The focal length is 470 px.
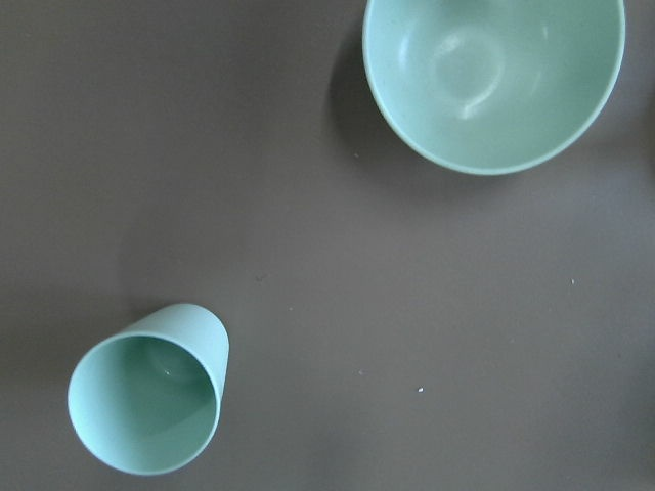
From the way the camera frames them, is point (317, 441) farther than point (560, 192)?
Yes

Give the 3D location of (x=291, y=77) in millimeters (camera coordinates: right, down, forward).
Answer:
(-23, -104, 294)

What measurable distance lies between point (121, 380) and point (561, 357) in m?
0.291

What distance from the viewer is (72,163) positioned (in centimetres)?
30.0

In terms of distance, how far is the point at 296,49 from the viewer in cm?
29.1

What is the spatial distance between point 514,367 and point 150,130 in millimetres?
290

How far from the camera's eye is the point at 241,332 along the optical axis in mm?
322

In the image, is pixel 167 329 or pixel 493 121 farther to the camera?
pixel 493 121

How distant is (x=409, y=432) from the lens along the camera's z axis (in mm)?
336

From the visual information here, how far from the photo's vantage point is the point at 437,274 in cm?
31.8

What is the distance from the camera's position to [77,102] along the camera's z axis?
0.294m

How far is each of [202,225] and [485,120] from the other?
189 mm

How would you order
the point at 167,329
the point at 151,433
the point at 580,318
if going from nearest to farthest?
the point at 167,329 < the point at 151,433 < the point at 580,318

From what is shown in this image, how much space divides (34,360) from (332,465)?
219 millimetres

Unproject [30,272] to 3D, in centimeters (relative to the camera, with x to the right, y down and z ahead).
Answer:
(-19.7, 1.9, 31.1)

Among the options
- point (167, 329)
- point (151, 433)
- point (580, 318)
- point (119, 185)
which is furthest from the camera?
point (580, 318)

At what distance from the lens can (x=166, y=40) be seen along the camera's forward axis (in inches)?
11.37

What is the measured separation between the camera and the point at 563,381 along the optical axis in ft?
1.091

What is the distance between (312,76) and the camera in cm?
29.4

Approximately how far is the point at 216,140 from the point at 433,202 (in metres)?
0.145

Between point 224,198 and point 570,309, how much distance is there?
0.804 ft

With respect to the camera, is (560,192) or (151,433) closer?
(151,433)

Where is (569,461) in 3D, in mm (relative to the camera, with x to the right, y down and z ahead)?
(175, 159, 343)
